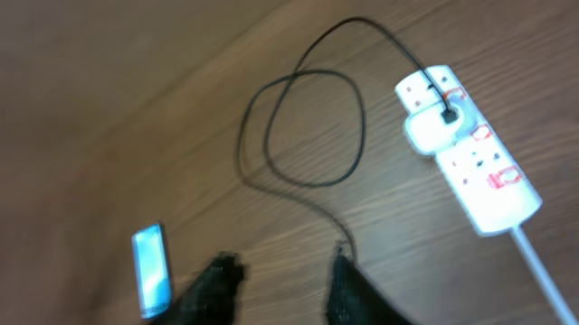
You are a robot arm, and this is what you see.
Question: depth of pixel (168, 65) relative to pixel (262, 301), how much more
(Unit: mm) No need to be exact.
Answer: 138 mm

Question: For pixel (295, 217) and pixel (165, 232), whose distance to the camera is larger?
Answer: pixel (165, 232)

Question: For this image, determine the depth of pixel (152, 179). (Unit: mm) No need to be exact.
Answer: 600 mm

